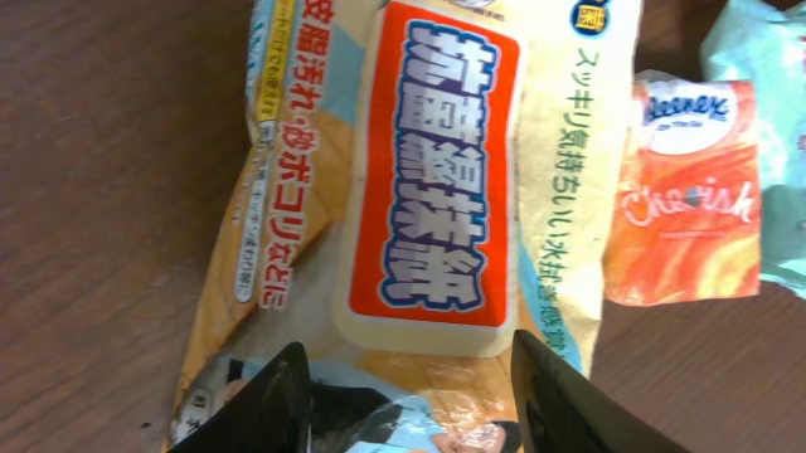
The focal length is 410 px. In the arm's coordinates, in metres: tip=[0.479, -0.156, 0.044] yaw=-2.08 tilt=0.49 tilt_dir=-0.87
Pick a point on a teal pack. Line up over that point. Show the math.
Teal pack: at (753, 45)
Where the gripper would land: (398, 374)
Error right in the picture ≈ 0.126 m
Error up in the picture ≈ 0.097 m
Picture right, in the arm's axes = (cos(yaw), sin(yaw)) = (cos(-2.08), sin(-2.08)) = (-0.487, -0.873)
Picture up, in the arm's axes = (-sin(yaw), cos(yaw)) = (0.873, -0.487)
Move = error right * picture right + error up * picture up = 0.126 * (-0.487, -0.873) + 0.097 * (0.873, -0.487) = (0.023, -0.157) m
Goal = tip + move = (0.479, -0.156) + (0.023, -0.157) = (0.502, -0.313) m
Distance to move = sqrt(0.023^2 + (-0.157)^2) = 0.159 m
Lined up to begin with (within 0.02 m)? 0.159 >= 0.02, so no
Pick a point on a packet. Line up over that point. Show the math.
Packet: at (681, 257)
Where the gripper would land: (398, 374)
Error right in the picture ≈ 0.097 m
Error up in the picture ≈ 0.025 m
Picture right, in the arm's axes = (cos(yaw), sin(yaw)) = (cos(-2.08), sin(-2.08)) = (-0.487, -0.873)
Picture up, in the arm's axes = (-sin(yaw), cos(yaw)) = (0.873, -0.487)
Move = error right * picture right + error up * picture up = 0.097 * (-0.487, -0.873) + 0.025 * (0.873, -0.487) = (-0.025, -0.097) m
Goal = tip + move = (0.479, -0.156) + (-0.025, -0.097) = (0.454, -0.253) m
Distance to move = sqrt((-0.025)^2 + (-0.097)^2) = 0.100 m
Lined up to begin with (within 0.02 m)? 0.100 >= 0.02, so no
